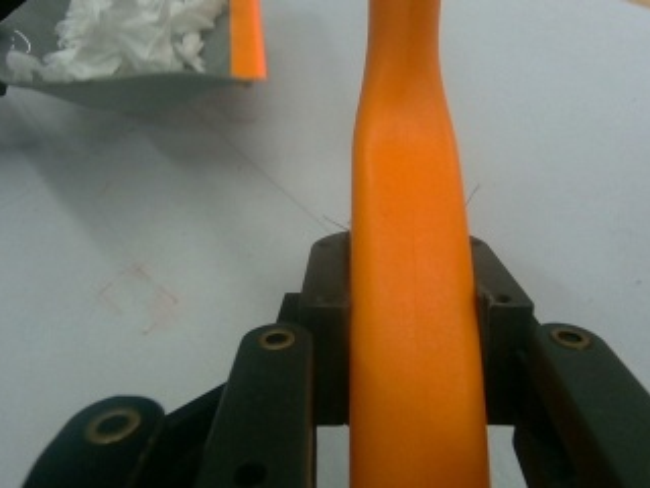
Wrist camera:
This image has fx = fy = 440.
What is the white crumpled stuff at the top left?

It looks like a pile of crumpled white tissue or shredded material.

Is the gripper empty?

No, it is holding something between its jaws.

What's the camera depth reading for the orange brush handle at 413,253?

3 inches.

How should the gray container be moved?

Keep it level so nothing spills.

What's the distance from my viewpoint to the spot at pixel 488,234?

It's roughly 9 inches from the lens.

